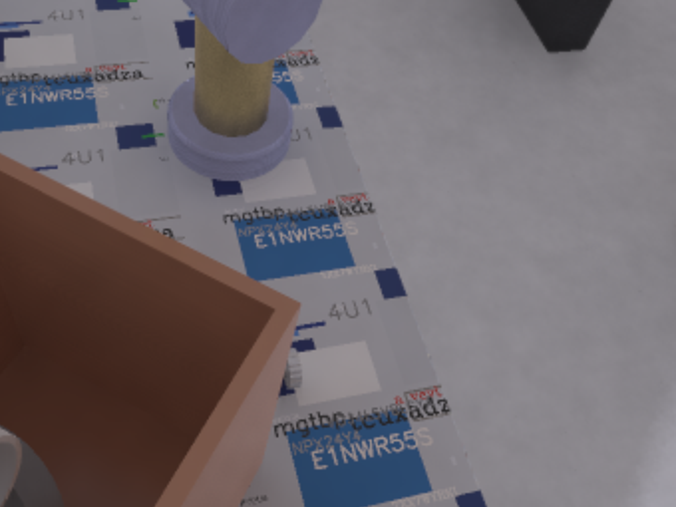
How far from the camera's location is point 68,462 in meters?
0.500

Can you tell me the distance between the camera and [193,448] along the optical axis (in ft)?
0.985

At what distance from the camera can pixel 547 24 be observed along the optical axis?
2177 mm

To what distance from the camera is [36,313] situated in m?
0.480
